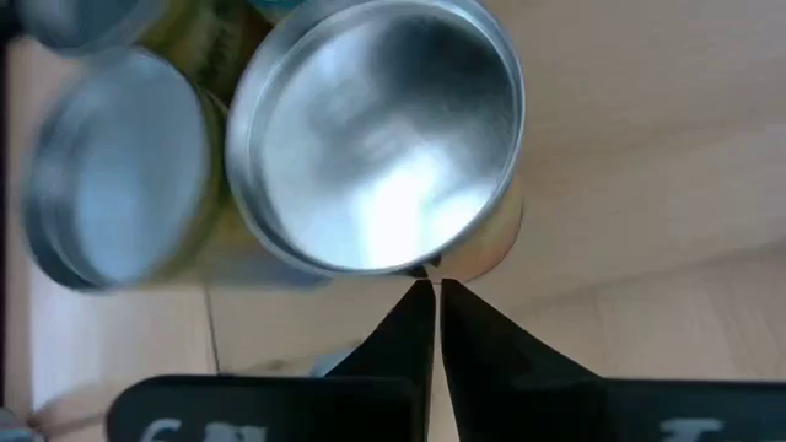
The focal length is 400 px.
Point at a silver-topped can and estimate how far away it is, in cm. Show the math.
Pixel: (373, 140)
Endpoints: (227, 131), (521, 141)
Apparent span = √((521 - 227)² + (141 - 131)²) = 294 px
Actual span ≈ 7.2 cm
Distance from the camera = focal length · actual span / apparent span = 400 · 7.2 / 294 = 9.8 cm
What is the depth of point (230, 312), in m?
0.203
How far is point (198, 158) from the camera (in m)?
0.105
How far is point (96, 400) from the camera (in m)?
0.278
